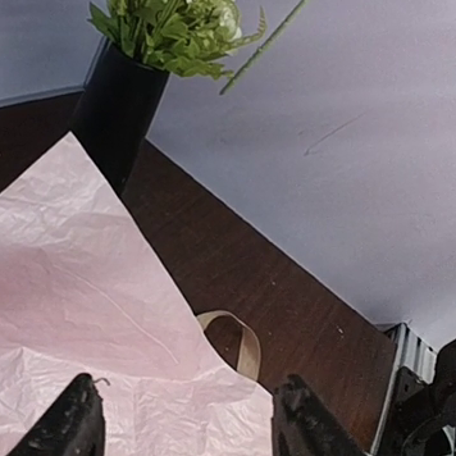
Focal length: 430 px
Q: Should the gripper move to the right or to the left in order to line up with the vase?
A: Left.
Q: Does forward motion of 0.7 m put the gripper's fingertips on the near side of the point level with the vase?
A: No.
